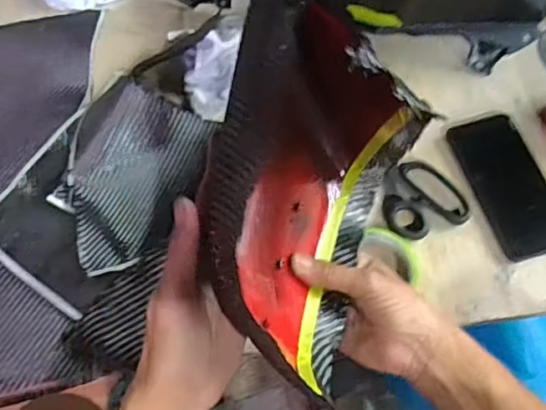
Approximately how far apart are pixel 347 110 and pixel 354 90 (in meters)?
0.017

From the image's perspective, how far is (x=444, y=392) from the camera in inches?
16.04

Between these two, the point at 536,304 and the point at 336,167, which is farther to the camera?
the point at 536,304

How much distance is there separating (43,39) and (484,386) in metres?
0.651

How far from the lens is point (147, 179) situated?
606 millimetres

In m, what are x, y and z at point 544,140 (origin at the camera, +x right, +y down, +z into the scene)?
(0.300, -0.071, 0.613)

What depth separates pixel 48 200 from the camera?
609 millimetres

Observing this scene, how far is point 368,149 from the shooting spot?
43.6cm

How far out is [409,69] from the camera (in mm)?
665

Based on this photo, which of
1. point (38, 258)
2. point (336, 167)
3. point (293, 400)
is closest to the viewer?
point (336, 167)

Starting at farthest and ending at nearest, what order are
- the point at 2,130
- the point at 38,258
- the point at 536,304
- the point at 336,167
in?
the point at 2,130 → the point at 38,258 → the point at 536,304 → the point at 336,167

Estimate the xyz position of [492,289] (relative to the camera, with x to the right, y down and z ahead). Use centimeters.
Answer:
(21.4, 8.2, 54.5)

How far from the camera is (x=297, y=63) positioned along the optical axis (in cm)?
41.1

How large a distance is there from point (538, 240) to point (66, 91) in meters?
0.566

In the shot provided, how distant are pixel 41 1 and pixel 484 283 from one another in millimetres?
636

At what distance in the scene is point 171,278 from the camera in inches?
12.95

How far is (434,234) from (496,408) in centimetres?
21.8

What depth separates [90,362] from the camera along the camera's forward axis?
54.3 cm

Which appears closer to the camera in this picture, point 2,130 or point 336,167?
point 336,167

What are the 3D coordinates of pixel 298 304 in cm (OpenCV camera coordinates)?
(1.9, 7.0, 40.1)

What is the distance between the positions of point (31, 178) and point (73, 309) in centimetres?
15.7

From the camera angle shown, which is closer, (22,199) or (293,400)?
(22,199)

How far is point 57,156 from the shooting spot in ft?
2.070
